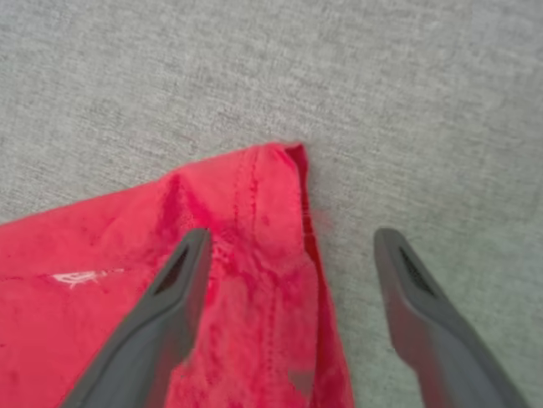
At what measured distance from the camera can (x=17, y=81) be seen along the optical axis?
0.482 ft

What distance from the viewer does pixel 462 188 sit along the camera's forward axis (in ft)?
0.380

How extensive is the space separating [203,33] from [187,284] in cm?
8.5

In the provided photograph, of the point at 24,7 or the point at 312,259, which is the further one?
the point at 24,7

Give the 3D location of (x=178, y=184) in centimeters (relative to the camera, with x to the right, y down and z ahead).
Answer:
(-2.9, -0.6, 12.8)

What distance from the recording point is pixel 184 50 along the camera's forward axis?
0.439 feet

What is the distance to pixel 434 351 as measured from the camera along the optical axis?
2.77 inches

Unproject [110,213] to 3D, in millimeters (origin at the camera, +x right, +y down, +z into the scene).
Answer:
(-52, 3, 134)

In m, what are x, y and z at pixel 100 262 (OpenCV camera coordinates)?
(-0.055, 0.019, 0.133)

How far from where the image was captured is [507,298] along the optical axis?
0.113 metres

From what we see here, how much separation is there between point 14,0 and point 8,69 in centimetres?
2.5

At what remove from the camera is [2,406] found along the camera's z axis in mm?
141

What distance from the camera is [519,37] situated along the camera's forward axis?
115 millimetres

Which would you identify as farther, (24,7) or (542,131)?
(24,7)

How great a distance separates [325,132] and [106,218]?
0.075m

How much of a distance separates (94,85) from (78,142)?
0.020 meters

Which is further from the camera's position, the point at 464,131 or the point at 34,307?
the point at 34,307

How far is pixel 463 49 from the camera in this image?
0.117 meters

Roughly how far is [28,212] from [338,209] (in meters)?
0.107

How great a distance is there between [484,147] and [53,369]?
0.504ft

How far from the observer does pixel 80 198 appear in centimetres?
14.0
